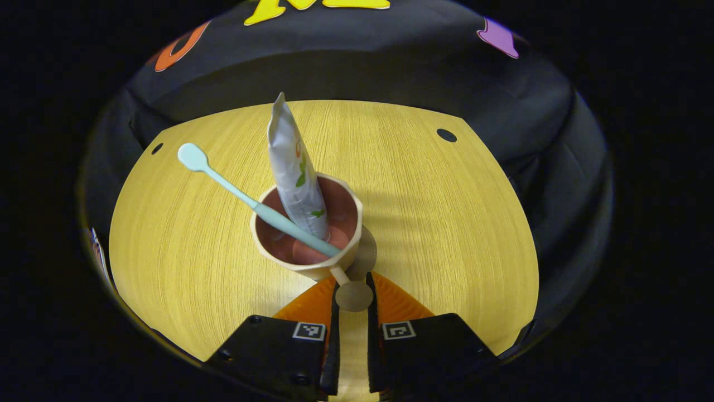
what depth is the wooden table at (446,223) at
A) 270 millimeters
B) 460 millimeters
A)
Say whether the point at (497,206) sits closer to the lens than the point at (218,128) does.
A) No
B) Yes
B)
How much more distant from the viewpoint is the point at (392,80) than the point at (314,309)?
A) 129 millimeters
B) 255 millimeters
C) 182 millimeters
B)
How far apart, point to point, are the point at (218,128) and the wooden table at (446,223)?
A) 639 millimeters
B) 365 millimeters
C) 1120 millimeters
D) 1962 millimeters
A)
